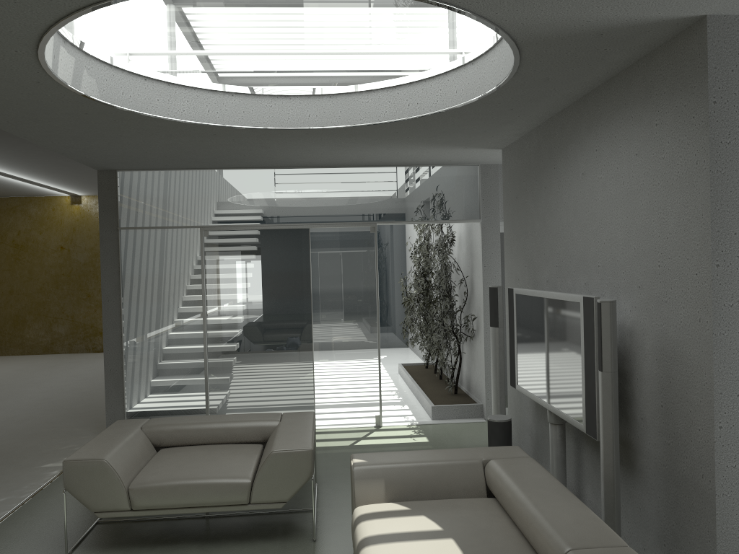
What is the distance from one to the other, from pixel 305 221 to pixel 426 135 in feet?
6.23

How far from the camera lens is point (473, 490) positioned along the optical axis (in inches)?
136

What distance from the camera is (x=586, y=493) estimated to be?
4.17 metres

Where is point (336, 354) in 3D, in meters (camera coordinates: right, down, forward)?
(-0.34, 0.80, 6.59)

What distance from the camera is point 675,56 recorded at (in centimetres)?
299

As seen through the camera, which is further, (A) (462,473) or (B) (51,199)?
(B) (51,199)

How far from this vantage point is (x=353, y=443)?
19.8ft

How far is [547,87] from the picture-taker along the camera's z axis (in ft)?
12.5

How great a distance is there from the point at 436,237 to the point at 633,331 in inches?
234

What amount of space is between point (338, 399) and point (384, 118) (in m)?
3.16

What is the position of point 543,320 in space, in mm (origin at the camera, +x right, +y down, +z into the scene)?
(1149, 289, 4236)

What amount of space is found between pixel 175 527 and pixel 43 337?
10720 millimetres

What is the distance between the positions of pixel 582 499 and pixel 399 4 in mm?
3265

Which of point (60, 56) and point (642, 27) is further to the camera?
point (60, 56)

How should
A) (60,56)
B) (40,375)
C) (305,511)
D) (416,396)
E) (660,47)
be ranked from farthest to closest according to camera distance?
(40,375), (416,396), (305,511), (60,56), (660,47)

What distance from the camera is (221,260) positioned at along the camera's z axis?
6.49 m

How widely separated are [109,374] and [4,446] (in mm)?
1173

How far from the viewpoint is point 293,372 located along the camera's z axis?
6.56 meters

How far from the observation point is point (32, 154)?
869cm

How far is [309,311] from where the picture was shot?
6.56 metres

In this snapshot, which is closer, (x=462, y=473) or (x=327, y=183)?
(x=462, y=473)

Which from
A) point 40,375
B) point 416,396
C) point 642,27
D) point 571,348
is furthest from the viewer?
point 40,375

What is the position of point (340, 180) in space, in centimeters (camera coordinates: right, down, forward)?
(-29, -99, 660)
